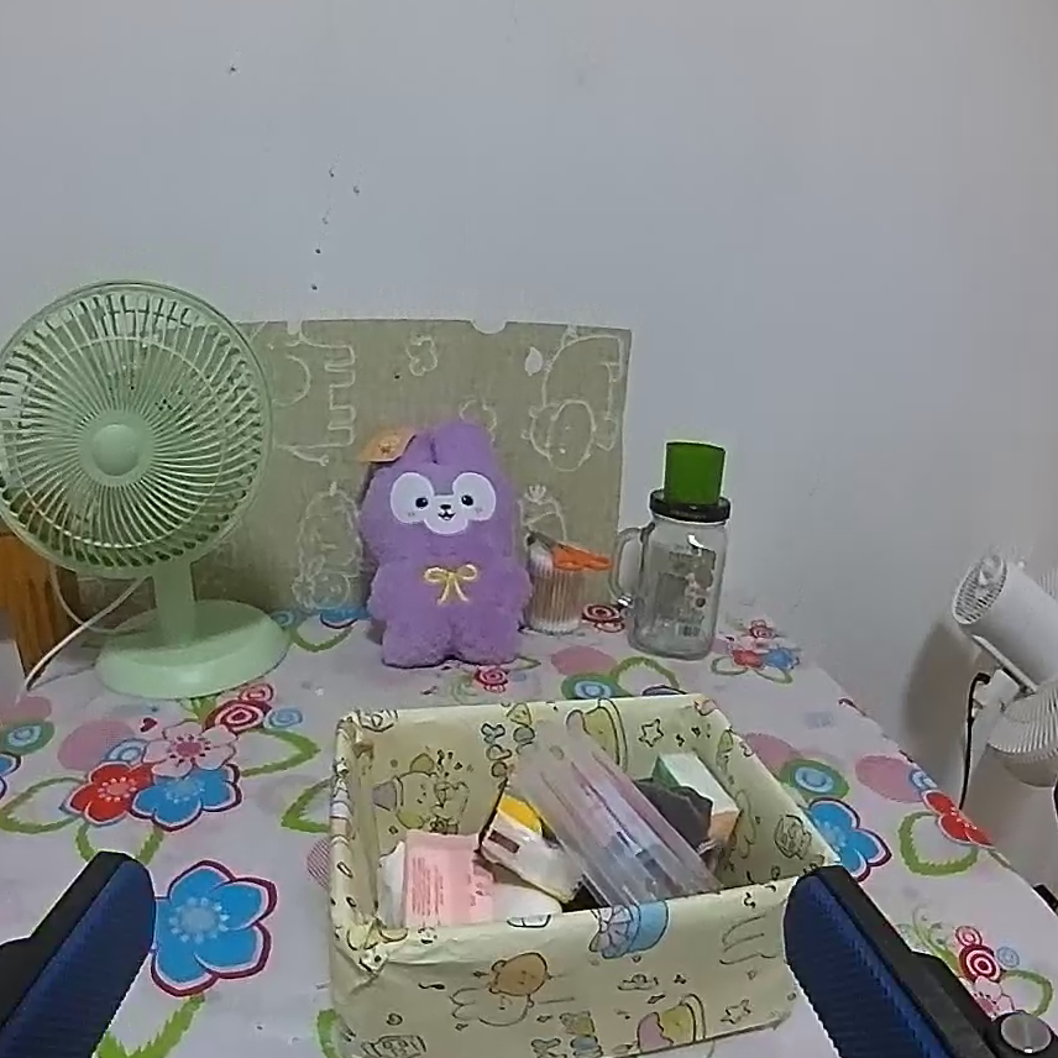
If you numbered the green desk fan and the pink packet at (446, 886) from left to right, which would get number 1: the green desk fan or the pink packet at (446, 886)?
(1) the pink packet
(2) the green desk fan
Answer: (2)
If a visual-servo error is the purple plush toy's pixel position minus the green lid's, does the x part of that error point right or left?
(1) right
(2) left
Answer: (2)
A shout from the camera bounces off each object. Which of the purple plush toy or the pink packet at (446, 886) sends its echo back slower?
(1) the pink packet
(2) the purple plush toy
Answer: (2)
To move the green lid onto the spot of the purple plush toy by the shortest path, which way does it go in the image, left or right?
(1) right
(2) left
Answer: (2)
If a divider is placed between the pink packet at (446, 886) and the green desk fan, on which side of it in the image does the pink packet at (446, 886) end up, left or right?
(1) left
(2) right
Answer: (2)
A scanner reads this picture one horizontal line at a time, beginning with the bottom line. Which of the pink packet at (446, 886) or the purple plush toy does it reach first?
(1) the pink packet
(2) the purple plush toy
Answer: (1)
